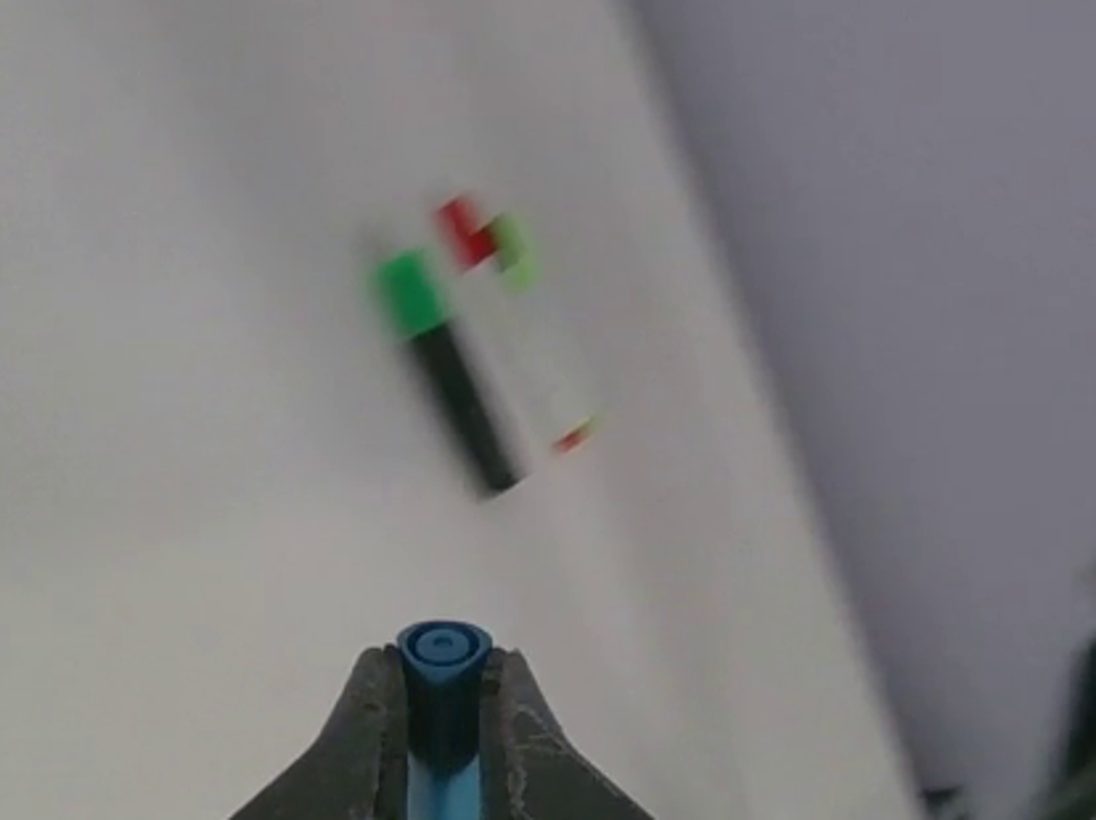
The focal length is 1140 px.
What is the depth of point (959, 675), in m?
0.725
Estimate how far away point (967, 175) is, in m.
0.661
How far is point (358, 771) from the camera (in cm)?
10.2
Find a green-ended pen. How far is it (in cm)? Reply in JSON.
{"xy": [419, 321], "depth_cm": 45.7}
